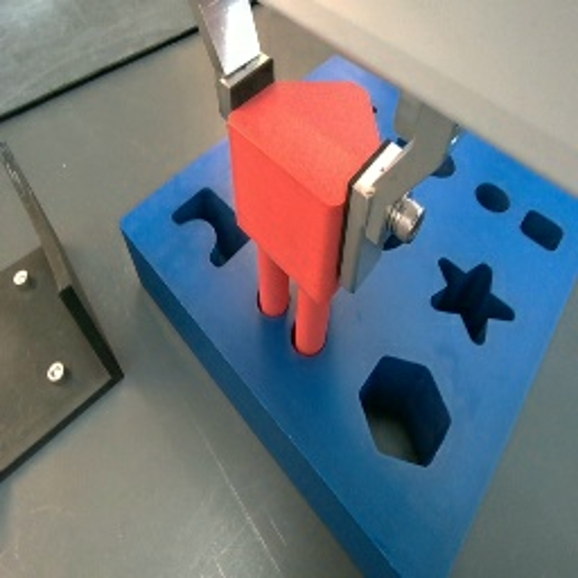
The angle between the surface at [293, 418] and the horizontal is 1°.
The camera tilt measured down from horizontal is 53°.
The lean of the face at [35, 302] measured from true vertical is 88°.
